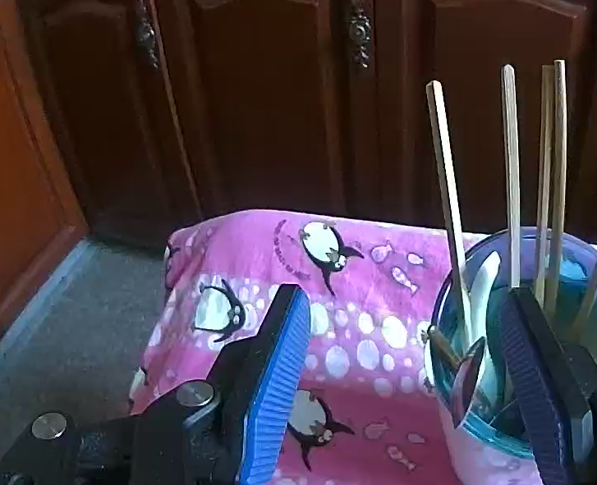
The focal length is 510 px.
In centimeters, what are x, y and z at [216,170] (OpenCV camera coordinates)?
(-16.9, -14.2, 101.5)

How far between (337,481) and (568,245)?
0.206 m

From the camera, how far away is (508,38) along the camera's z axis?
66.3 cm

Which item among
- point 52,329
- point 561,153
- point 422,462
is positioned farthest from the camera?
point 52,329

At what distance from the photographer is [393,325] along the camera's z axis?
1.239ft

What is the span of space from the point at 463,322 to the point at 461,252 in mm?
36

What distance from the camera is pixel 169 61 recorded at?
0.881 metres

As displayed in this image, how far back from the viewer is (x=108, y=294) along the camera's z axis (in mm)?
1202

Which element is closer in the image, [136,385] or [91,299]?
[136,385]

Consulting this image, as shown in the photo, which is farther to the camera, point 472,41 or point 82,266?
point 82,266

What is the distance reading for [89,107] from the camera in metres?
1.015

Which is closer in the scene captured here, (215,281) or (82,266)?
(215,281)

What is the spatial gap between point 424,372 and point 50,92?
1033 mm

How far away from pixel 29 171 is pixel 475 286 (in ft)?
3.649

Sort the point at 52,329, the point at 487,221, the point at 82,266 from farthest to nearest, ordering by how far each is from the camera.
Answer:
the point at 82,266, the point at 52,329, the point at 487,221

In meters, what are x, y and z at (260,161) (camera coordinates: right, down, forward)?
(-0.074, -0.154, 0.966)

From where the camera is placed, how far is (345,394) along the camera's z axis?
0.351 m

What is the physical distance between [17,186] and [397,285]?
3.240 feet

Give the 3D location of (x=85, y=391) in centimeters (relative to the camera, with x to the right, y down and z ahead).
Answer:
(-46.6, 32.3, 99.3)

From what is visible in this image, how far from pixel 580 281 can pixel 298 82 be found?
2.192 feet

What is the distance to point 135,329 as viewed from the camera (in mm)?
1108

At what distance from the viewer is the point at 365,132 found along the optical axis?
2.798ft

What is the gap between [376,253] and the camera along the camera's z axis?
0.398 metres
